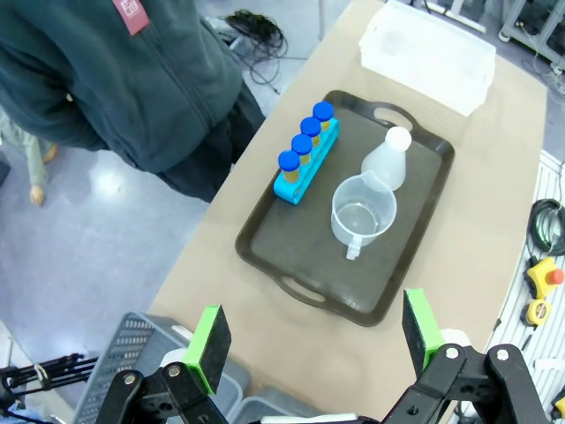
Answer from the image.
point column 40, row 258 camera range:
162.6 centimeters
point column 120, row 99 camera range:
46.2 centimeters
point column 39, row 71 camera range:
35.1 centimeters
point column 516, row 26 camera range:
154.1 centimeters
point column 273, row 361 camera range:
52.2 centimeters
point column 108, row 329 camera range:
147.0 centimeters
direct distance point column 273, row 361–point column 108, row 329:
137.3 centimeters
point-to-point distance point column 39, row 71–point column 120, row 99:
15.4 centimeters
